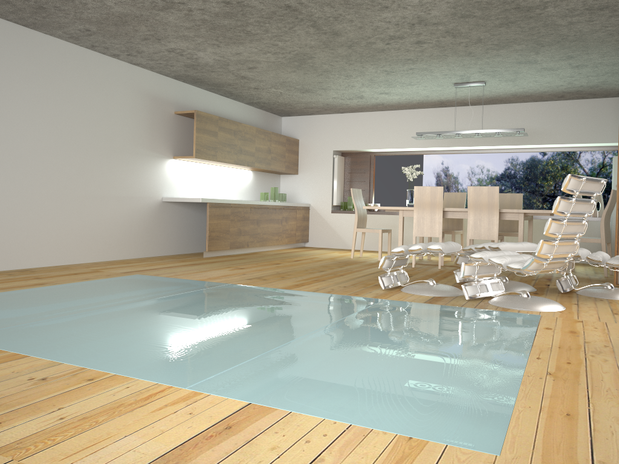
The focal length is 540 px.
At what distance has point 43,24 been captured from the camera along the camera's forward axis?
209 inches

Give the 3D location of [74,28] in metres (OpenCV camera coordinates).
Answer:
(-2.37, -1.89, 5.40)

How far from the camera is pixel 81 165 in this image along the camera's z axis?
6.07m

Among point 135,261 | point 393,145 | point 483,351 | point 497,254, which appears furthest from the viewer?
point 393,145

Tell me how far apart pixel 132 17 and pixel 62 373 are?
12.8 ft

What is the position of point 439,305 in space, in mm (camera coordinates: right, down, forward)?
(963, 662, 3960)

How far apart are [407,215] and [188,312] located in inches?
167

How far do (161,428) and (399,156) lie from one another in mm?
8479

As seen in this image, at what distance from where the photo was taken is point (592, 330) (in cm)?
323

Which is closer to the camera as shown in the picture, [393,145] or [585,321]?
[585,321]

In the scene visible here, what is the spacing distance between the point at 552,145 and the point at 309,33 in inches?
191

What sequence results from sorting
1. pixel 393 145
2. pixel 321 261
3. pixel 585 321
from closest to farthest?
1. pixel 585 321
2. pixel 321 261
3. pixel 393 145

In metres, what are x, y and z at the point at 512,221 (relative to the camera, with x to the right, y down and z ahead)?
(2.99, 0.08, 7.90)

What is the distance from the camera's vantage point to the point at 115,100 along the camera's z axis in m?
6.50

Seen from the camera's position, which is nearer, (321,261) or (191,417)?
(191,417)

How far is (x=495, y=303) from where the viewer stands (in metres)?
4.03

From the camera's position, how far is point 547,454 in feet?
4.99

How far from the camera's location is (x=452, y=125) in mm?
8837

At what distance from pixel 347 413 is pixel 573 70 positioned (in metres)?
6.07

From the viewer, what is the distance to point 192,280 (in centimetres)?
493

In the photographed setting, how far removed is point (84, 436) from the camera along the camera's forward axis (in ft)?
5.11

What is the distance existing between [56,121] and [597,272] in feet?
21.6

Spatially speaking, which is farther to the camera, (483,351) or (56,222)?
(56,222)
